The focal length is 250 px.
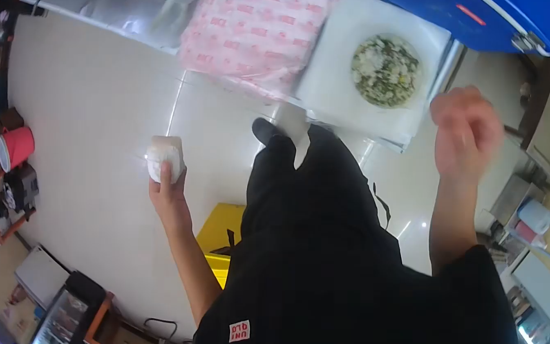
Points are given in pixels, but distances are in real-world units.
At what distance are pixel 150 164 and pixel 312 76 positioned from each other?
364 millimetres

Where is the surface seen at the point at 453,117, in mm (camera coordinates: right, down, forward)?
(151, -45, 172)

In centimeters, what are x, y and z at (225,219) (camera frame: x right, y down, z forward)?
(-28.8, 27.2, 141.4)

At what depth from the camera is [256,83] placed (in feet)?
1.623

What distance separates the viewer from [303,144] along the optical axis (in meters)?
1.388

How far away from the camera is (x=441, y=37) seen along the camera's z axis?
1.316ft

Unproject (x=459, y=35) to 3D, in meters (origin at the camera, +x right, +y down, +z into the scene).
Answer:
(0.397, -0.300, 0.382)

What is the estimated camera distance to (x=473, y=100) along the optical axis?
156 millimetres

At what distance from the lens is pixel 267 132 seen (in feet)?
4.775

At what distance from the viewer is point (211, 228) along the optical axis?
1381mm

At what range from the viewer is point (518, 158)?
1.326 meters

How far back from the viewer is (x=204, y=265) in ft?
1.464

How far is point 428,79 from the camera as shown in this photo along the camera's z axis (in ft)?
1.498

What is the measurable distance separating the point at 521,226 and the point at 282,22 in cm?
238.9

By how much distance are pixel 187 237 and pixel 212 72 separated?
0.331m
